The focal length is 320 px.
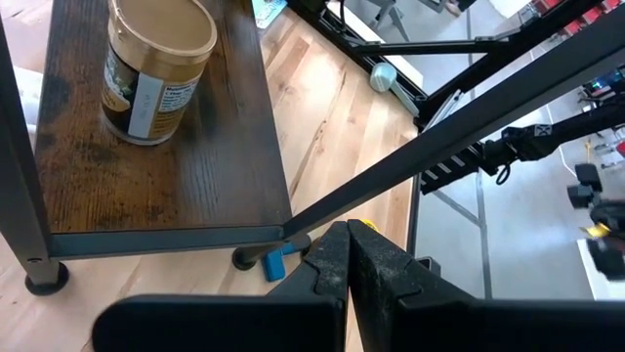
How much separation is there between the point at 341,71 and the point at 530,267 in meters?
2.44

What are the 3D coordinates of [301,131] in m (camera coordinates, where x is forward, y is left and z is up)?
(0.533, 0.022, 0.079)

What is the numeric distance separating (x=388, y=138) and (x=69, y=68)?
0.54m

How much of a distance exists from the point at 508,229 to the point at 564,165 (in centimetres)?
218.4

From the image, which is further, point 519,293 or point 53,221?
point 519,293

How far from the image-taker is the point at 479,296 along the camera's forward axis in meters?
1.85

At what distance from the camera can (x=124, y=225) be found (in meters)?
0.23

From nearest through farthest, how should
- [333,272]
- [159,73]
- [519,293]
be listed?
[333,272]
[159,73]
[519,293]

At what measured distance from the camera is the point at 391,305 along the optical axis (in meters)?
0.06

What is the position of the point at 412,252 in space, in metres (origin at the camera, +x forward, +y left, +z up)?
(0.562, -0.175, -0.132)

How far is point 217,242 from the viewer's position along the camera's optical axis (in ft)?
0.85

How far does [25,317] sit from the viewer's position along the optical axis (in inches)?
10.29

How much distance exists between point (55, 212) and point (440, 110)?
713 millimetres

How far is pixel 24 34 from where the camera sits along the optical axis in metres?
0.35

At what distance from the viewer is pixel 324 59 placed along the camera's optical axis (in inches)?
25.96

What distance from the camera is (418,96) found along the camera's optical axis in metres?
0.77

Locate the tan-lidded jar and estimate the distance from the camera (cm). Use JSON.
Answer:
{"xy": [157, 68], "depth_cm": 19.1}

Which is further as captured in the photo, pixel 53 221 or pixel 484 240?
pixel 484 240
